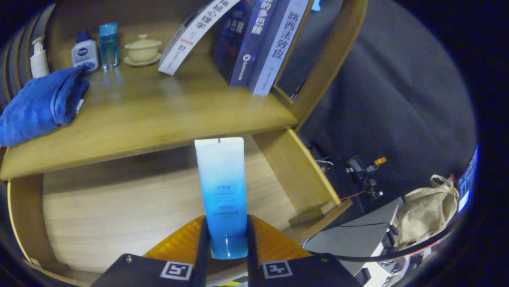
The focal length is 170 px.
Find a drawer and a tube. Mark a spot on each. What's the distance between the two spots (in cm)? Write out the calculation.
Drawer: pixel (97, 211), depth ~ 21.5 cm
Tube: pixel (219, 150), depth ~ 12.5 cm
Difference in the image plane ~ 24.6 cm
Depth difference = 21.5 - 12.5 = 9.0 cm
Distance = sqrt(difference in the image plane**2 + depth difference**2) = sqrt(24.6**2 + 9.0**2) = 26.2 cm
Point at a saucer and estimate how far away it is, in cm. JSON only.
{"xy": [130, 63], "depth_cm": 28.2}
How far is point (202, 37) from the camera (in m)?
0.35
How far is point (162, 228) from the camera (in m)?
0.24
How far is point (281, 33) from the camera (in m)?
0.20
